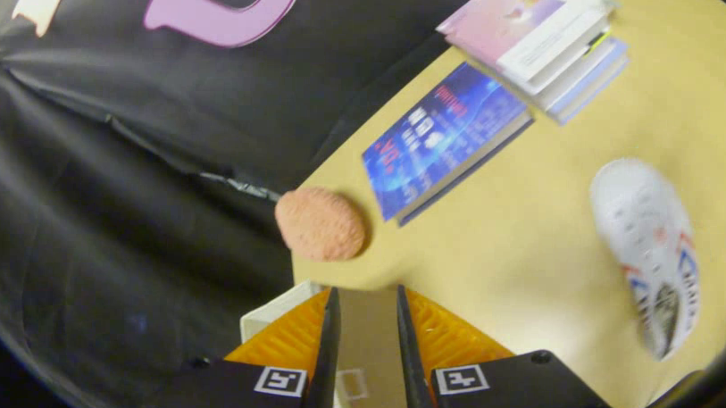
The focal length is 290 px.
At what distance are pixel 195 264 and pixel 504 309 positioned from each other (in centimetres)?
62.7

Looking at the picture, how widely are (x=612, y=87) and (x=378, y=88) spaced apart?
1.727 feet

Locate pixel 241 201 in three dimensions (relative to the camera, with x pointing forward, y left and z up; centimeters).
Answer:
(76.5, 33.7, 0.4)

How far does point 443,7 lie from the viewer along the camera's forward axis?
1.554ft

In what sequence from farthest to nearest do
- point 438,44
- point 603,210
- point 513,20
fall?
point 438,44
point 513,20
point 603,210

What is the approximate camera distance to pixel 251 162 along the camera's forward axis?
744 millimetres

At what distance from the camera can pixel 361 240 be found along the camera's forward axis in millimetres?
466

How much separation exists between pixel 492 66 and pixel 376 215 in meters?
0.329

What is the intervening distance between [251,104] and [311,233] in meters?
0.404

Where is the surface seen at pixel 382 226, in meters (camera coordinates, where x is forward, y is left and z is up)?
(0.479, -0.032, -0.042)

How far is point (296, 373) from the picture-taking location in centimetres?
7.2

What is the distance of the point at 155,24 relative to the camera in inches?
15.38

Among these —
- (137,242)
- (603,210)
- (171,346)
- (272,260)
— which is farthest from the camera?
(272,260)

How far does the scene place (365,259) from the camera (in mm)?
482

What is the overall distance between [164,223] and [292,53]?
1.755ft

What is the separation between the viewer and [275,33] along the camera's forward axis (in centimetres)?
49.5

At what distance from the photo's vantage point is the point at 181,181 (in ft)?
2.139

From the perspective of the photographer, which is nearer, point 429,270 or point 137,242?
point 429,270

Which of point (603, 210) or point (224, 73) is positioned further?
point (224, 73)

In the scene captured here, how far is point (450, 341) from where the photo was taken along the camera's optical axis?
3.76 inches

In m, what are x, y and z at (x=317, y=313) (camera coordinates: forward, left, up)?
(0.122, 0.021, -0.057)

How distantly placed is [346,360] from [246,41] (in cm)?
65.8
